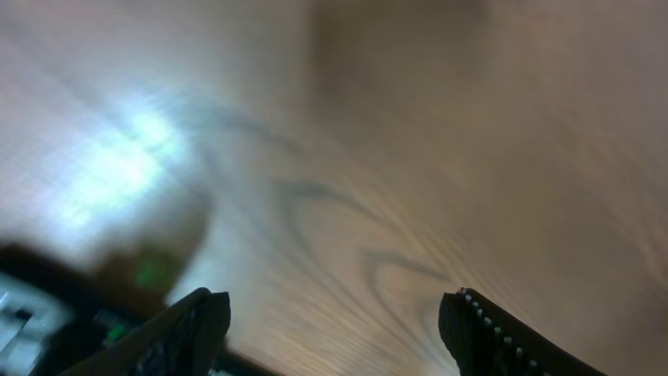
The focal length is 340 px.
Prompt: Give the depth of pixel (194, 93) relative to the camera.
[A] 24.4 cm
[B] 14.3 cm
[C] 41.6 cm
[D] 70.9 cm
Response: A

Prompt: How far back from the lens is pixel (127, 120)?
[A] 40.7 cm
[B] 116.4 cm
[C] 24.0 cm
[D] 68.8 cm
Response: C

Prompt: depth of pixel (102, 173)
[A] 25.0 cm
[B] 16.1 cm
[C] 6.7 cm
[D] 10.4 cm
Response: A

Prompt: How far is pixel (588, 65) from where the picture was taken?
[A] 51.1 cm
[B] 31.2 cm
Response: B

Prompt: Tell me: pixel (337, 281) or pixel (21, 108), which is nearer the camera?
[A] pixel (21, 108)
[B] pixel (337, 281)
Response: A

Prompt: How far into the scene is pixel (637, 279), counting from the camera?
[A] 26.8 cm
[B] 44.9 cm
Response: B

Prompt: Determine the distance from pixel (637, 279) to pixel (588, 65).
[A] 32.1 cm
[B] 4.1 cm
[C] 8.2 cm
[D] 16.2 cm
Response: A

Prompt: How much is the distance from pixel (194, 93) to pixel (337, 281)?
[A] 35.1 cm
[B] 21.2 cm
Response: B

